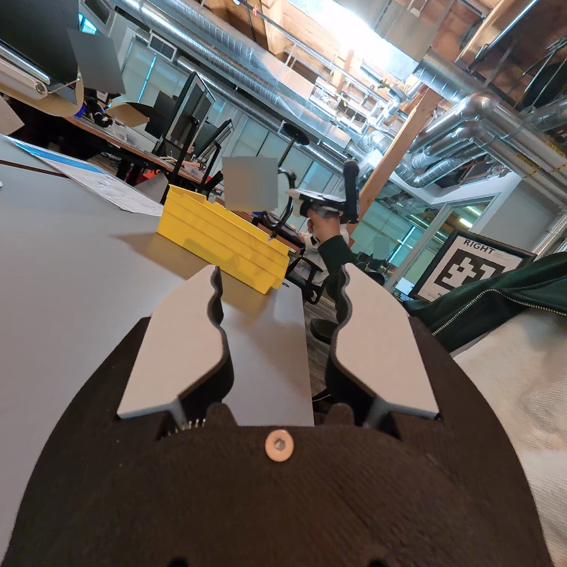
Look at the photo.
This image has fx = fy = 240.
Input: The grey table at pixel 61,276 is how far from the camera, in meters?
Output: 0.24 metres
Input: Would you say the yellow bin at pixel 221,242 sits under 0.2 metres away from the camera? Yes or no?
Output: no
Input: Estimate depth: the spot at 477,204. Give it in meters.
Output: 3.16 metres
Input: camera to the spot at 464,133 distance pls
Give it in meters.
Output: 2.26 metres
Input: Out of the spot at 409,156 and the spot at 511,250, which is closer in?
Output: the spot at 511,250
Input: Straight-line distance, the spot at 519,42 to the yellow bin at pixel 221,242, in meters?
Output: 3.69 metres
Input: What's the camera's distance to the spot at 519,42, in meters?
Output: 2.26 metres
Input: Please tell me the depth of the spot at 2,318 as seen from the camera. Give it in meters.
Output: 0.17 metres
